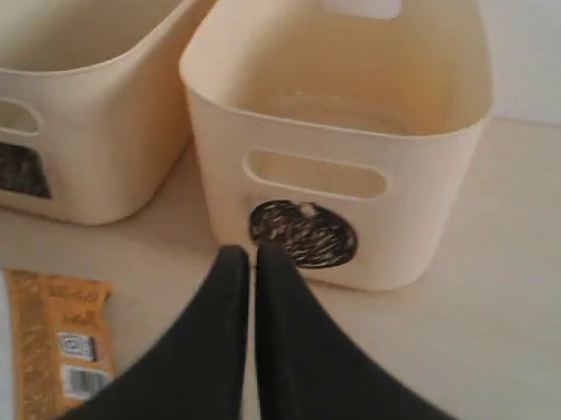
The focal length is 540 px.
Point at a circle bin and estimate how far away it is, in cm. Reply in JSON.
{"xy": [340, 110], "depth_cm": 52.1}
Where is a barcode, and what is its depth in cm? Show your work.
Position in the image: (74, 345)
Edges: (59, 344), (94, 348)
Apparent size = sqrt((94 - 59)^2 + (348 - 344)^2) = 35 px
True size: about 1.9 cm
Depth = focal length * true size / apparent size = 540 * 1.9 / 35 = 29.3 cm
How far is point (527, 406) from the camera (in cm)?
30.4
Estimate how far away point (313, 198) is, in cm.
31.1
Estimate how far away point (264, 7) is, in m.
0.47
